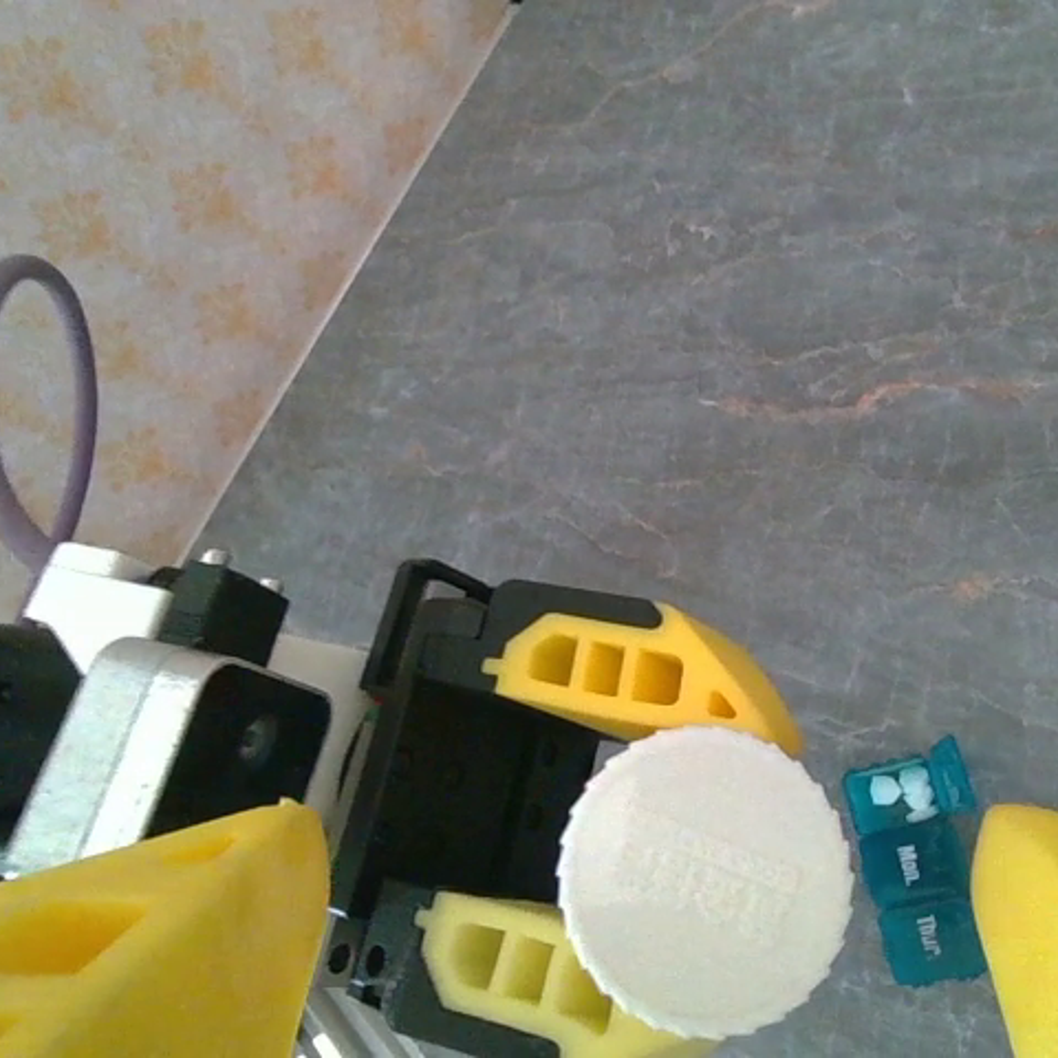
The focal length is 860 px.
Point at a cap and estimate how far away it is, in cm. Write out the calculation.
Position in the image: (706, 854)
Edges: (560, 882), (851, 882)
Size in pixels = 851 - 560 = 291 px
Actual size ≈ 4.0 cm
Depth = focal length * actual size / size in pixels = 860 * 4.0 / 291 = 11.8 cm
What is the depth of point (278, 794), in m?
0.157
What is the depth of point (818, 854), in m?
0.118
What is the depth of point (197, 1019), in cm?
6.7
